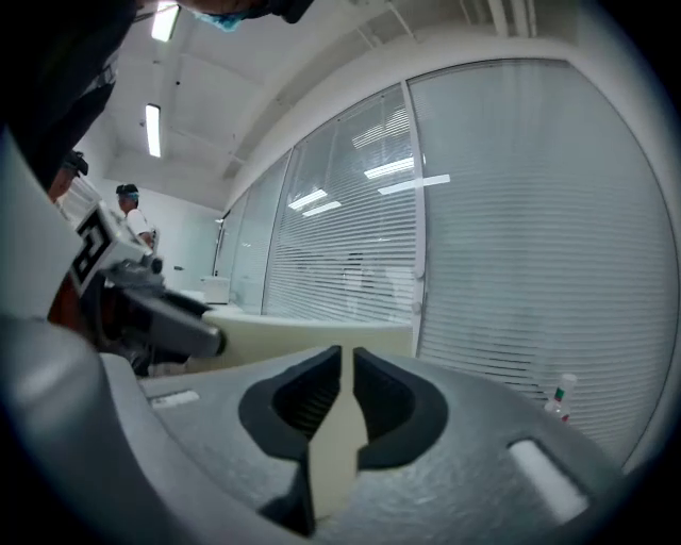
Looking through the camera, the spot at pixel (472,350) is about 34.8 centimetres away.
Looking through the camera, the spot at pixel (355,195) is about 70.9 centimetres away.
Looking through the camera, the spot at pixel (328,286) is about 73.2 centimetres away.
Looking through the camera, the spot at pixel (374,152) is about 68.0 centimetres away.
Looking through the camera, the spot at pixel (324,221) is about 82.0 centimetres away.
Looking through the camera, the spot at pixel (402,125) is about 59.1 centimetres away.
